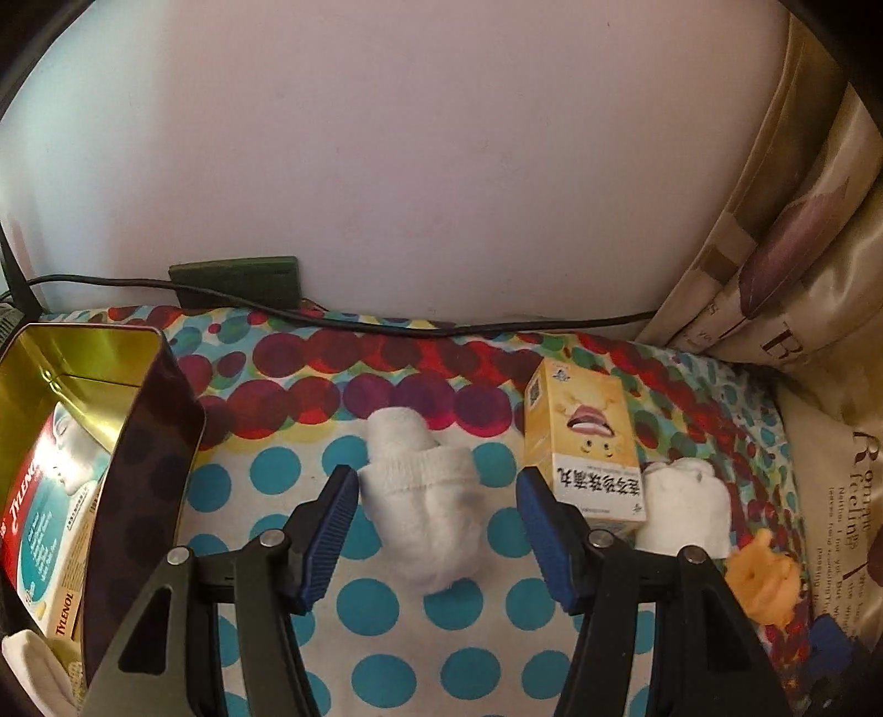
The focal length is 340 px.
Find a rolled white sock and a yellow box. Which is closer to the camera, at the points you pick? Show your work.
Rolled white sock: at (425, 507), depth: about 10.5 cm
Yellow box: at (584, 447), depth: about 13.7 cm
Compare the depths: 10.5 < 13.7
Answer: rolled white sock
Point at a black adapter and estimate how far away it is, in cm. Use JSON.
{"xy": [238, 281], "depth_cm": 18.5}
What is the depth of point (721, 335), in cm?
21.6
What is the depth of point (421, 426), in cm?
12.5
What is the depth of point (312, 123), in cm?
12.6
